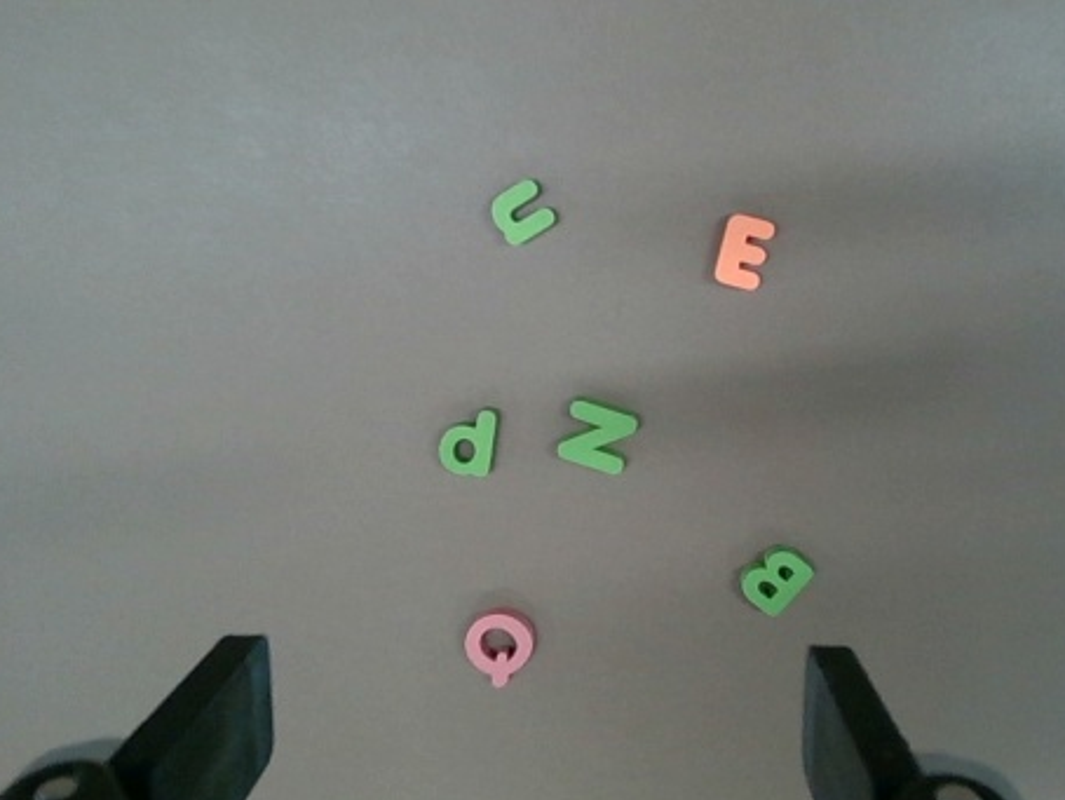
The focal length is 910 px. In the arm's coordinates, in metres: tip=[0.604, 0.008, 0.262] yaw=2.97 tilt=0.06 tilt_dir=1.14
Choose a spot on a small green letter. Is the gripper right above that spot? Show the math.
Small green letter: pixel (779, 575)
Spot straight below the gripper: (582, 397)
Offset right in the image ≈ 0.092 m
Offset up in the image ≈ -0.090 m
Image right, in the arm's axes = (cos(yaw), sin(yaw)) = (cos(2.97), sin(2.97)) = (-0.985, 0.171)
Image up, in the arm's axes = (-sin(yaw), cos(yaw)) = (-0.171, -0.985)
Move = offset right × image right + offset up × image up = 0.092 × (-0.985, 0.171) + (-0.090) × (-0.171, -0.985) = (-0.075, 0.104) m
Target = tip + move = (0.604, 0.008) + (-0.075, 0.104) = (0.529, 0.112) m
Length of the move = √((-0.075)² + 0.104²) = 0.128 m
Lined up (within 0.02 m)? 0.128 ≥ 0.02, so no
